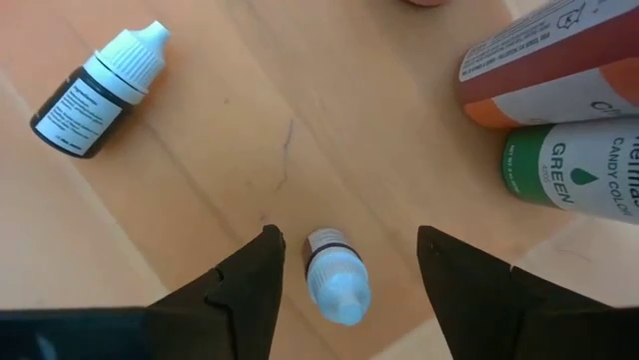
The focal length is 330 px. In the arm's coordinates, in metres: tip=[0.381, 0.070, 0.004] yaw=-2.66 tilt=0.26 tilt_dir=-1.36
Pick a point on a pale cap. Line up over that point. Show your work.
Pale cap: at (334, 277)
Spot straight below the gripper: (352, 237)
Gap right in the image ≈ -0.008 m
Gap up in the image ≈ -0.004 m
Image right, in the arm's axes = (cos(yaw), sin(yaw)) = (cos(-2.66), sin(-2.66)) = (-0.886, -0.463)
Image up, in the arm's axes = (-sin(yaw), cos(yaw)) = (0.463, -0.886)
Move = gap right × image right + gap up × image up = -0.008 × (-0.886, -0.463) + (-0.004) × (0.463, -0.886) = (0.005, 0.007) m
New position = tip + move = (0.381, 0.070) + (0.005, 0.007) = (0.386, 0.077) m
Length of the move = √(0.005² + 0.007²) = 0.009 m
Lined up to begin with (within 0.02 m)? 0.009 < 0.02, so yes
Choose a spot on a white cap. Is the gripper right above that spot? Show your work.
White cap: at (132, 60)
Spot straight below the gripper: (352, 237)
Gap right in the image ≈ -0.068 m
Gap up in the image ≈ 0.056 m
Image right, in the arm's axes = (cos(yaw), sin(yaw)) = (cos(-2.66), sin(-2.66)) = (-0.886, -0.463)
Image up, in the arm's axes = (-sin(yaw), cos(yaw)) = (0.463, -0.886)
Move = gap right × image right + gap up × image up = -0.068 × (-0.886, -0.463) + 0.056 × (0.463, -0.886) = (0.086, -0.018) m
New position = tip + move = (0.381, 0.070) + (0.086, -0.018) = (0.467, 0.052) m
Length of the move = √(0.086² + (-0.018)²) = 0.088 m
Lined up (within 0.02 m)? 0.088 ≥ 0.02, so no
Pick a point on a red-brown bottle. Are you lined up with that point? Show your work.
Red-brown bottle: at (550, 65)
Spot straight below the gripper: (352, 237)
Gap right in the image ≈ 0.046 m
Gap up in the image ≈ 0.052 m
Image right, in the arm's axes = (cos(yaw), sin(yaw)) = (cos(-2.66), sin(-2.66)) = (-0.886, -0.463)
Image up, in the arm's axes = (-sin(yaw), cos(yaw)) = (0.463, -0.886)
Move = gap right × image right + gap up × image up = 0.046 × (-0.886, -0.463) + 0.052 × (0.463, -0.886) = (-0.017, -0.067) m
New position = tip + move = (0.381, 0.070) + (-0.017, -0.067) = (0.364, 0.003) m
Length of the move = √((-0.017)² + (-0.067)²) = 0.069 m
Lined up (within 0.02 m)? 0.069 ≥ 0.02, so no
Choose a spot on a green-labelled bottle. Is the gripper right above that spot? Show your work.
Green-labelled bottle: at (574, 180)
Spot straight below the gripper: (352, 237)
Gap right in the image ≈ 0.062 m
Gap up in the image ≈ 0.022 m
Image right, in the arm's axes = (cos(yaw), sin(yaw)) = (cos(-2.66), sin(-2.66)) = (-0.886, -0.463)
Image up, in the arm's axes = (-sin(yaw), cos(yaw)) = (0.463, -0.886)
Move = gap right × image right + gap up × image up = 0.062 × (-0.886, -0.463) + 0.022 × (0.463, -0.886) = (-0.045, -0.048) m
New position = tip + move = (0.381, 0.070) + (-0.045, -0.048) = (0.336, 0.022) m
Length of the move = √((-0.045)² + (-0.048)²) = 0.066 m
Lined up (within 0.02 m)? 0.066 ≥ 0.02, so no
